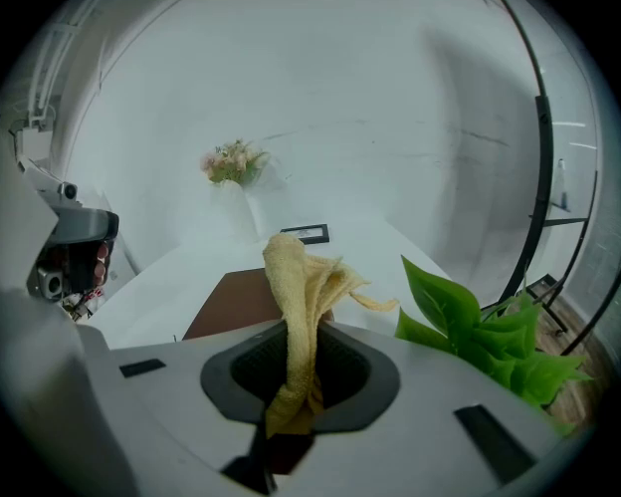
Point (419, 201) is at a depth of 0.446 meters.
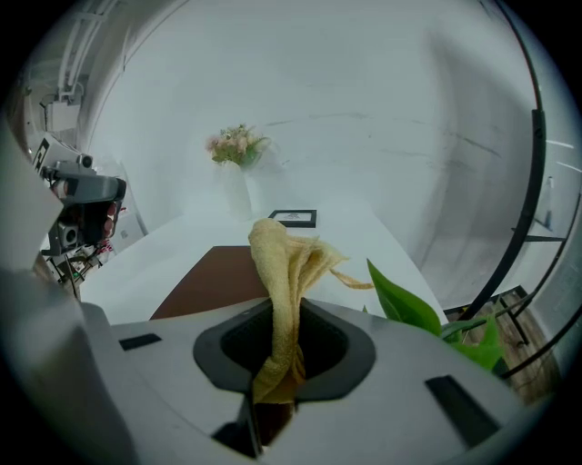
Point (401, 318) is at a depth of 0.070 meters.
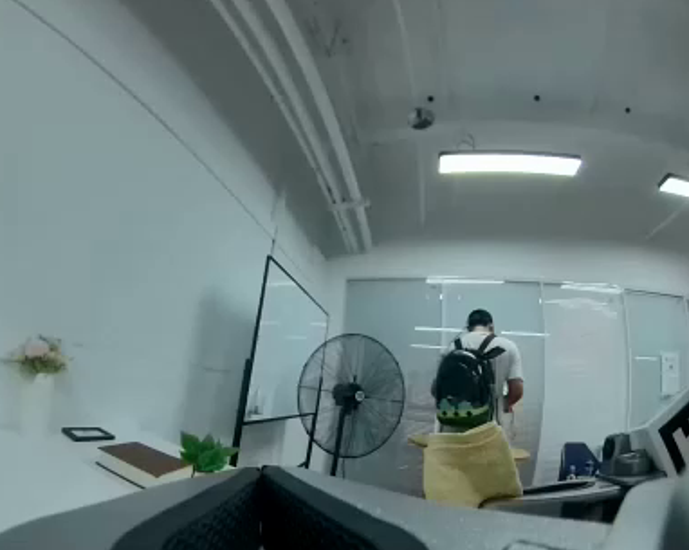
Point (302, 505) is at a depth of 0.068 meters.
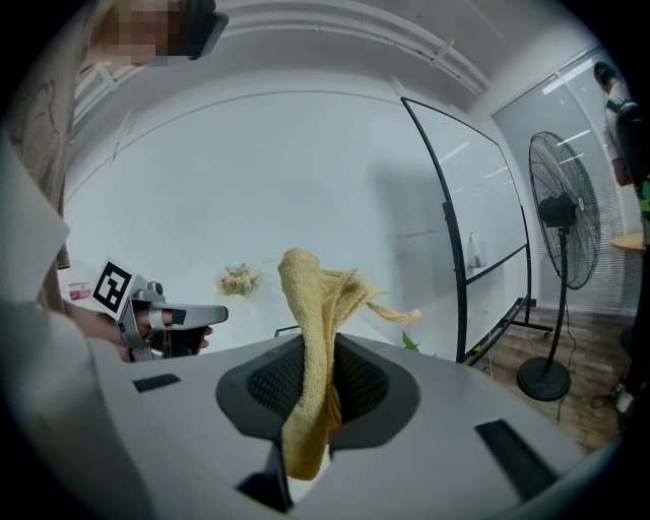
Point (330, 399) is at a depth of 0.083 meters.
